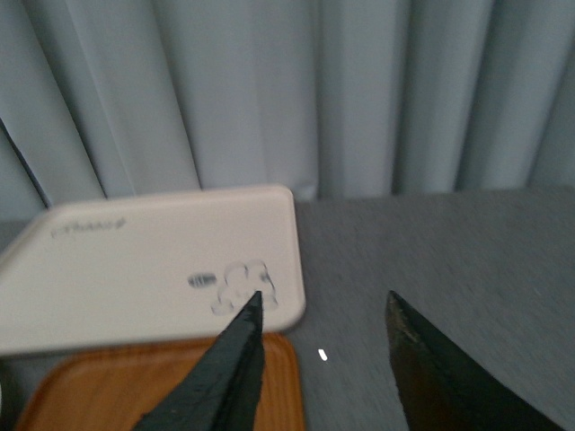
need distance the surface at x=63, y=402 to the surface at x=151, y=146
around 32.5 centimetres
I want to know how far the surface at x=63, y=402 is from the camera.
around 30.2 centimetres
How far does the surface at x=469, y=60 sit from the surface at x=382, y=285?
around 29.6 centimetres
